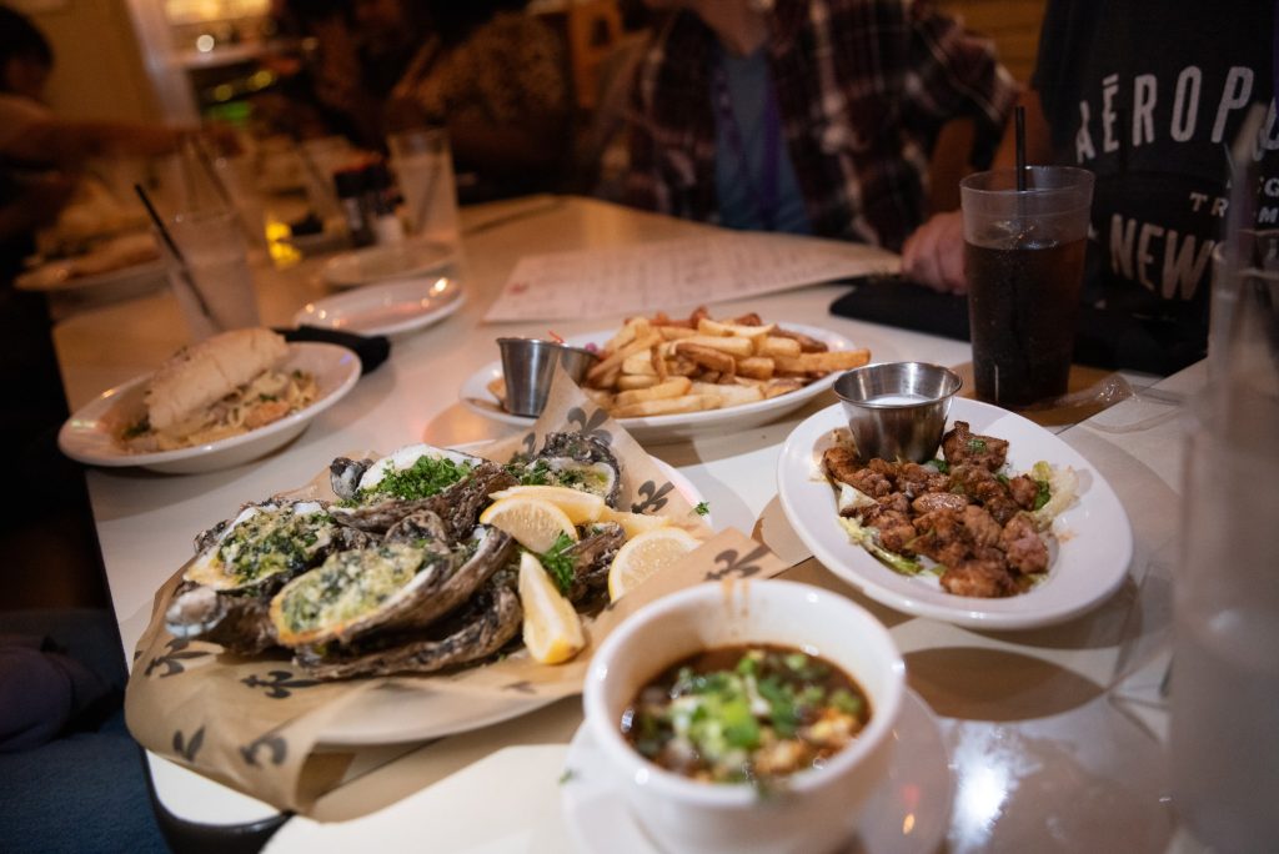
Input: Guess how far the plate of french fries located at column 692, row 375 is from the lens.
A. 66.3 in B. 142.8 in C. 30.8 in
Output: C
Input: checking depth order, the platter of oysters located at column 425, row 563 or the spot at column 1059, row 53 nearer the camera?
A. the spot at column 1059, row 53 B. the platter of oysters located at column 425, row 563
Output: B
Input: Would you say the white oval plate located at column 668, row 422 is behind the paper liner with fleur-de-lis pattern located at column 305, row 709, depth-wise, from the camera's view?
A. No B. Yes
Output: B
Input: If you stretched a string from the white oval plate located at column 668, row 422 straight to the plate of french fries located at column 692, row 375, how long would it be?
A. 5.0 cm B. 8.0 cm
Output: B
